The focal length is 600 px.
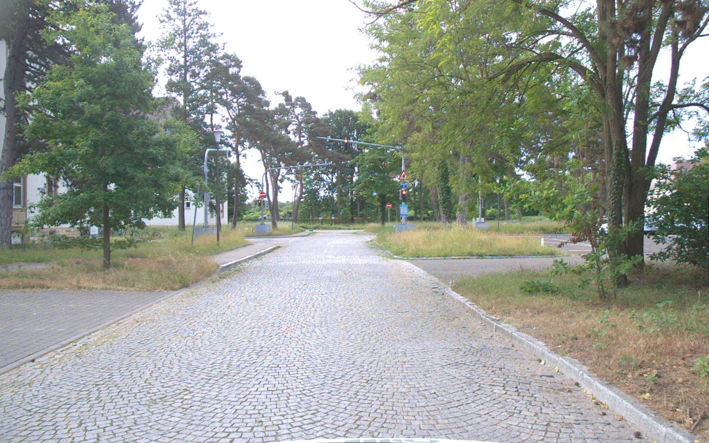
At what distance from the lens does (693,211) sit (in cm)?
1058

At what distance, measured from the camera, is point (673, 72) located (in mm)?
12744

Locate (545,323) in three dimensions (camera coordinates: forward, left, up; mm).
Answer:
(8158, -2531, -1380)

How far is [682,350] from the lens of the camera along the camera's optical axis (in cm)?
576

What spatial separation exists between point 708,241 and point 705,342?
6485 millimetres

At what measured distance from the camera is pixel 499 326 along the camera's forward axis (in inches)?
343

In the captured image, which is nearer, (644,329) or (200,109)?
(644,329)

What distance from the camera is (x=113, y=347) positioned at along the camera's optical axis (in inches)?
307

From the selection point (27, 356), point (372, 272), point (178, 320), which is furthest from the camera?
point (372, 272)

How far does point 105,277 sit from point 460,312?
30.3 ft

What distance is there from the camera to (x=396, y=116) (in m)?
13.0

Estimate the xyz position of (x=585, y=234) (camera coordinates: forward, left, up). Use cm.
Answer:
(994, -376, -26)

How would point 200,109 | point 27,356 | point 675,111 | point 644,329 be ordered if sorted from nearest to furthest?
point 644,329, point 27,356, point 675,111, point 200,109

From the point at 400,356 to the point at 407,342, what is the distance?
910 millimetres

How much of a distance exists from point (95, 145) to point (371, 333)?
10732mm

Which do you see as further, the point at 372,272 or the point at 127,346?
the point at 372,272

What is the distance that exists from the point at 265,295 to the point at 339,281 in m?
3.00

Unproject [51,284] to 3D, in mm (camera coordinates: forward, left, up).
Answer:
(14277, 7382, -1510)

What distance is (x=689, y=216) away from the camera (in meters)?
10.5

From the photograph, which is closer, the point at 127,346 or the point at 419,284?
the point at 127,346

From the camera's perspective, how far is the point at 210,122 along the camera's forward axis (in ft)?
206

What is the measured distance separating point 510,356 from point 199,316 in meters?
5.26

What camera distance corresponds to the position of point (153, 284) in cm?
1442
